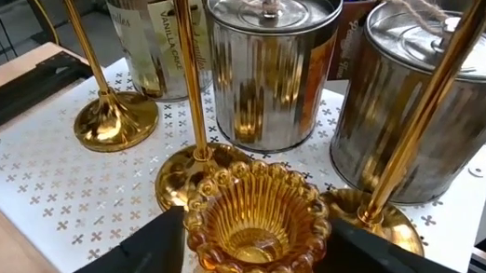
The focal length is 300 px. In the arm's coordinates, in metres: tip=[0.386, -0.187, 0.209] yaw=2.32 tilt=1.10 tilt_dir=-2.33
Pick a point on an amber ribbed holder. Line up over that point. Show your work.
Amber ribbed holder: at (257, 225)
Spot straight below the gripper: (251, 216)
Gap right in the image ≈ 0.002 m
Gap up in the image ≈ -0.008 m
Image right, in the arm's axes = (cos(yaw), sin(yaw)) = (cos(2.32), sin(2.32)) = (-0.681, 0.732)
Image up, in the arm's axes = (-sin(yaw), cos(yaw)) = (-0.732, -0.681)
Move = gap right * image right + gap up * image up = 0.002 * (-0.681, 0.732) + (-0.008) * (-0.732, -0.681) = (0.004, 0.007) m
New position = tip + move = (0.386, -0.187) + (0.004, 0.007) = (0.390, -0.180) m
Length of the move = sqrt(0.004^2 + 0.007^2) = 0.008 m
Already lined up (within 0.02 m)? 0.008 < 0.02, so yes
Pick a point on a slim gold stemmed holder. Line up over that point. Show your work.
Slim gold stemmed holder: at (360, 207)
Spot straight below the gripper: (251, 216)
Gap right in the image ≈ 0.054 m
Gap up in the image ≈ 0.025 m
Image right, in the arm's axes = (cos(yaw), sin(yaw)) = (cos(2.32), sin(2.32)) = (-0.681, 0.732)
Image up, in the arm's axes = (-sin(yaw), cos(yaw)) = (-0.732, -0.681)
Move = gap right * image right + gap up * image up = 0.054 * (-0.681, 0.732) + 0.025 * (-0.732, -0.681) = (-0.055, 0.023) m
New position = tip + move = (0.386, -0.187) + (-0.055, 0.023) = (0.331, -0.164) m
Length of the move = sqrt((-0.055)^2 + 0.023^2) = 0.060 m
Already lined up (within 0.02 m)? 0.060 >= 0.02, so no
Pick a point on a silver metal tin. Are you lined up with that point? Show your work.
Silver metal tin: at (272, 48)
Spot straight below the gripper: (251, 216)
Gap right in the image ≈ 0.017 m
Gap up in the image ≈ 0.090 m
Image right, in the arm's axes = (cos(yaw), sin(yaw)) = (cos(2.32), sin(2.32)) = (-0.681, 0.732)
Image up, in the arm's axes = (-sin(yaw), cos(yaw)) = (-0.732, -0.681)
Move = gap right * image right + gap up * image up = 0.017 * (-0.681, 0.732) + 0.090 * (-0.732, -0.681) = (-0.077, -0.049) m
New position = tip + move = (0.386, -0.187) + (-0.077, -0.049) = (0.309, -0.236) m
Length of the move = sqrt((-0.077)^2 + (-0.049)^2) = 0.091 m
Lined up (within 0.02 m)? 0.091 >= 0.02, so no
